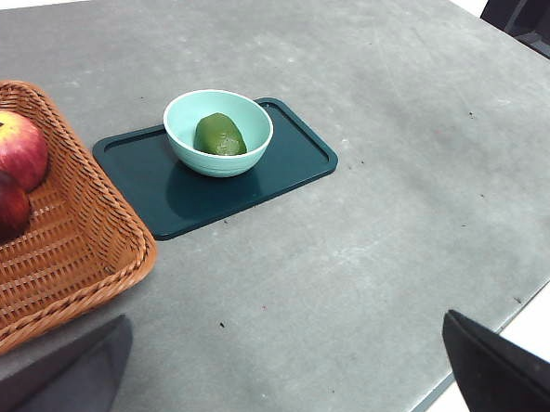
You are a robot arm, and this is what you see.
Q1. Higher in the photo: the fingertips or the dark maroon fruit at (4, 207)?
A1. the dark maroon fruit at (4, 207)

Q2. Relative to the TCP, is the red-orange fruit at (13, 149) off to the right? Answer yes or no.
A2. no

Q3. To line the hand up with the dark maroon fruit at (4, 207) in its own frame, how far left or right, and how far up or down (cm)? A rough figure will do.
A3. left by 24 cm; down by 4 cm

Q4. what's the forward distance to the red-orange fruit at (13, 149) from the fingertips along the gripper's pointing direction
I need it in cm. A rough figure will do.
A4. 27 cm

